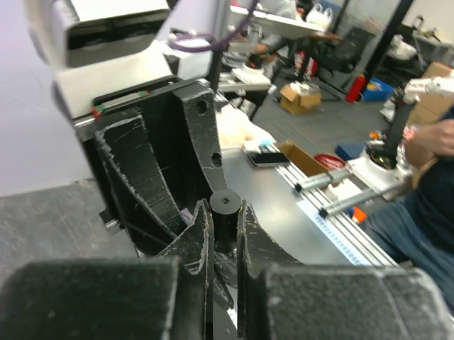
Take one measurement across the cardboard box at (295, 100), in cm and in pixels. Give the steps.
True size: about 45.2 cm
Endpoints: (282, 97), (318, 106)
Apparent size = sqrt((318 - 282)^2 + (106 - 97)^2) = 37 px
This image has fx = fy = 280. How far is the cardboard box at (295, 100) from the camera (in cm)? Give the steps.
Depth = focal length * true size / apparent size = 280 * 45.2 / 37 = 342.1 cm
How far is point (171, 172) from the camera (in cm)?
17.6
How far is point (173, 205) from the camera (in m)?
0.15
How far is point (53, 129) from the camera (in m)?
0.65
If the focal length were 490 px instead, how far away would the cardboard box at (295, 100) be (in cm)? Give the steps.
Depth = focal length * true size / apparent size = 490 * 45.2 / 37 = 598.6 cm
